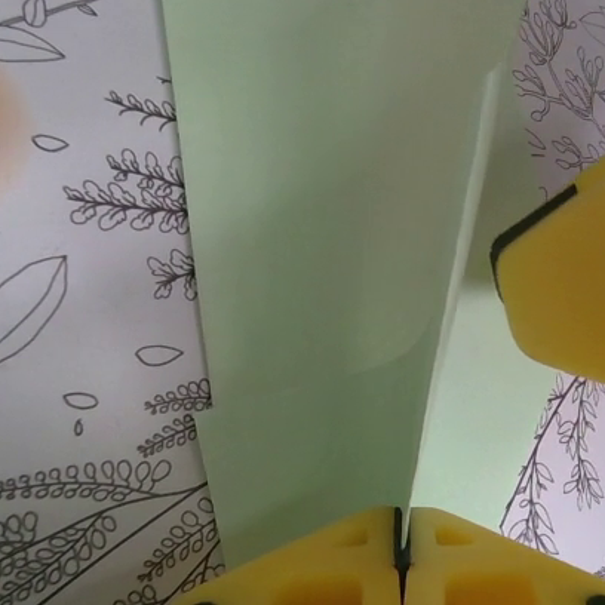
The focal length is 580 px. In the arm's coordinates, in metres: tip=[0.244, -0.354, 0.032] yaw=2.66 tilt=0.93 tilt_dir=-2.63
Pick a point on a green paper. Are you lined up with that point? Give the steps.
Green paper: at (334, 86)
Where the gripper would land if lowered straight down: (351, 531)
Offset right in the image ≈ -0.008 m
Offset up in the image ≈ 0.091 m
Image right, in the arm's axes = (cos(yaw), sin(yaw)) = (cos(2.66), sin(2.66)) = (-0.886, 0.463)
Image up, in the arm's axes = (-sin(yaw), cos(yaw)) = (-0.463, -0.886)
Move = offset right × image right + offset up × image up = -0.008 × (-0.886, 0.463) + 0.091 × (-0.463, -0.886) = (-0.035, -0.084) m
New position = tip + move = (0.244, -0.354) + (-0.035, -0.084) = (0.209, -0.438) m
Distance to move = √((-0.035)² + (-0.084)²) = 0.091 m
Lined up (within 0.02 m)? 0.091 ≥ 0.02, so no
